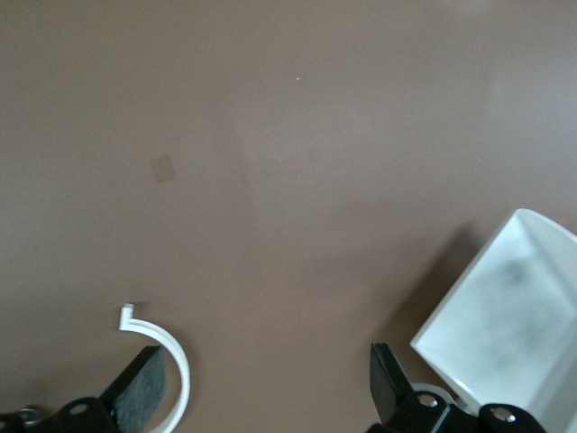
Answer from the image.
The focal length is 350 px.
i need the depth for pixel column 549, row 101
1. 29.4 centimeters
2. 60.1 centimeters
2
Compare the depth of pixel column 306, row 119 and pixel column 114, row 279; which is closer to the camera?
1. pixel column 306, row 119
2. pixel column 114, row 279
2
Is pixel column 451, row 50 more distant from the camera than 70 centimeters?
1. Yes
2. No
2
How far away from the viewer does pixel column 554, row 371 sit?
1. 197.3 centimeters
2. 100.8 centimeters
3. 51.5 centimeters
3
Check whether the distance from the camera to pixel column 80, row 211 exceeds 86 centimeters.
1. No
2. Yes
1
